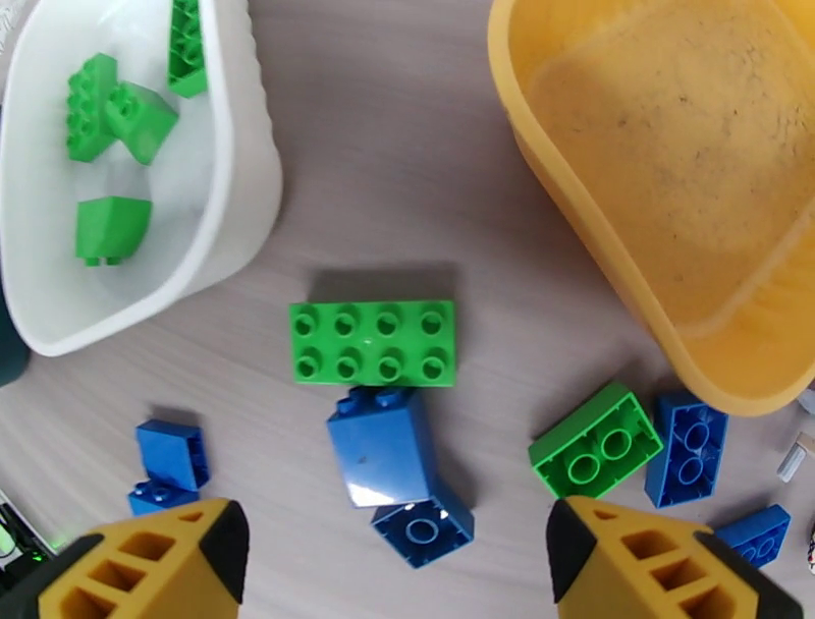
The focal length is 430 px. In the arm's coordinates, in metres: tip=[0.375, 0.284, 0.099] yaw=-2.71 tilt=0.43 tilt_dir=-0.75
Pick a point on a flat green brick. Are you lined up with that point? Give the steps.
Flat green brick: pixel (373, 341)
Spot straight below the gripper: (447, 414)
Gap right in the image ≈ -0.025 m
Gap up in the image ≈ 0.034 m
Image right, in the arm's axes = (cos(yaw), sin(yaw)) = (cos(-2.71), sin(-2.71)) = (-0.908, -0.418)
Image up, in the arm's axes = (-sin(yaw), cos(yaw)) = (0.418, -0.908)
Move = gap right × image right + gap up × image up = -0.025 × (-0.908, -0.418) + 0.034 × (0.418, -0.908) = (0.037, -0.020) m
New position = tip + move = (0.375, 0.284) + (0.037, -0.020) = (0.412, 0.264) m
Distance to move = √(0.037² + (-0.020)²) = 0.042 m
Lined up (within 0.02 m)? 0.042 ≥ 0.02, so no
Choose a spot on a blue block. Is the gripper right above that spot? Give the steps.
Blue block: pixel (382, 448)
Spot straight below the gripper: (447, 414)
Gap right in the image ≈ -0.020 m
Gap up in the image ≈ -0.004 m
Image right, in the arm's axes = (cos(yaw), sin(yaw)) = (cos(-2.71), sin(-2.71)) = (-0.908, -0.418)
Image up, in the arm's axes = (-sin(yaw), cos(yaw)) = (0.418, -0.908)
Move = gap right × image right + gap up × image up = -0.020 × (-0.908, -0.418) + (-0.004) × (0.418, -0.908) = (0.016, 0.012) m
New position = tip + move = (0.375, 0.284) + (0.016, 0.012) = (0.391, 0.296) m
Distance to move = √(0.016² + 0.012²) = 0.02000 m
Lined up (within 0.02 m)? 0.02000 ≥ 0.02, so no
